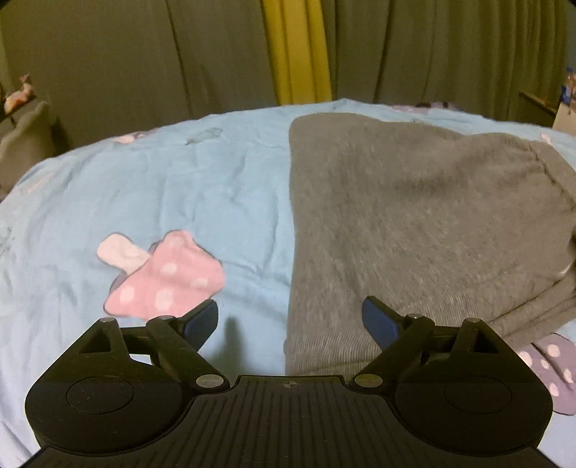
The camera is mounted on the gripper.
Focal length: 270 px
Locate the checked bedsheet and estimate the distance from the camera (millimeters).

Not in view

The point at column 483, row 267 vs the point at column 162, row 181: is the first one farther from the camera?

No

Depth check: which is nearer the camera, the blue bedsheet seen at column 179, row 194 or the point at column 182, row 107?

blue bedsheet seen at column 179, row 194

